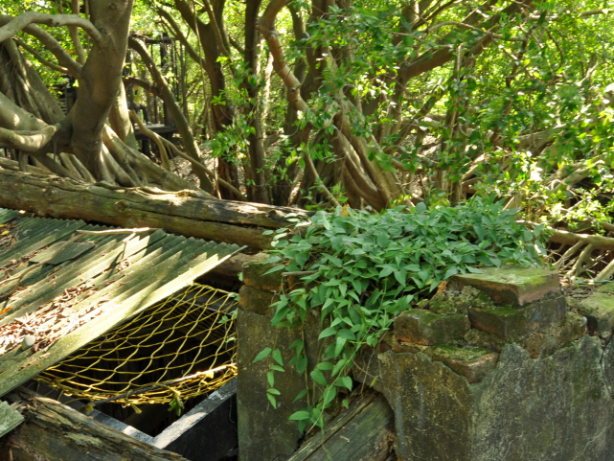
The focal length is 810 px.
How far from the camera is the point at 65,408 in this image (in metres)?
3.79

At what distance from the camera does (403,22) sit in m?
9.15

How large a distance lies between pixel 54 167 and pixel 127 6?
78.6 inches

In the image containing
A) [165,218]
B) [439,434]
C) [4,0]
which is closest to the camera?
[439,434]

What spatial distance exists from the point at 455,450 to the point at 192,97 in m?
21.1

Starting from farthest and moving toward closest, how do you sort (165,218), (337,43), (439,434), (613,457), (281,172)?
(281,172), (337,43), (165,218), (613,457), (439,434)

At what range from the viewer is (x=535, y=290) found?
3.08 meters

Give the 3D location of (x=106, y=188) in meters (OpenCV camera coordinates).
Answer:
(-1.55, -0.32, 6.18)

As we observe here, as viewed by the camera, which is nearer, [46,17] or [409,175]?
[46,17]

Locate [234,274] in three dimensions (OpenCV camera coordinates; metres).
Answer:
(-0.51, 0.31, 5.58)

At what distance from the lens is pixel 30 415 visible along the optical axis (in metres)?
3.79

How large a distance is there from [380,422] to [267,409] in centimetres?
73

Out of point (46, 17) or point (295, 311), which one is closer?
point (295, 311)

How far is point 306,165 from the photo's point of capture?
1063 cm

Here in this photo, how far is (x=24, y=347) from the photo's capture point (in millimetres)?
4253

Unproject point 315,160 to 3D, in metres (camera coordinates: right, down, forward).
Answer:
(0.10, -0.89, 10.34)

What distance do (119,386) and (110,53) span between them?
466cm

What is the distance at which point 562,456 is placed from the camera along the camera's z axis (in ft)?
11.0

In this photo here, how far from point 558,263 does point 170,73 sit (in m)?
14.6

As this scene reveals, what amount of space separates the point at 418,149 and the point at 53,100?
495 cm

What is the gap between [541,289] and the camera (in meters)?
3.11

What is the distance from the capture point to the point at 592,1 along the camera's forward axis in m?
12.6

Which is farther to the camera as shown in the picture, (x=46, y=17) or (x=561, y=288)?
(x=46, y=17)
